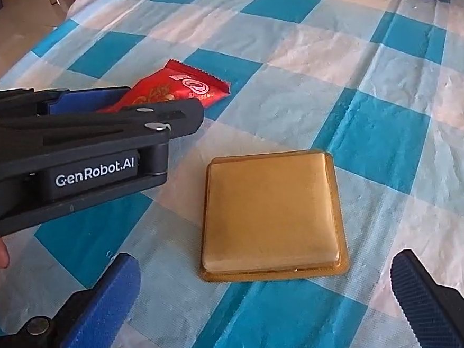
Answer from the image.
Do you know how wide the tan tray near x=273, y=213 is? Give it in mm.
62 mm.
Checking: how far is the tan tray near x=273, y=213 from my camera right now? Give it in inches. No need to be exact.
6 in.
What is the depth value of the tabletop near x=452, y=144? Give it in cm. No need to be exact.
17 cm.
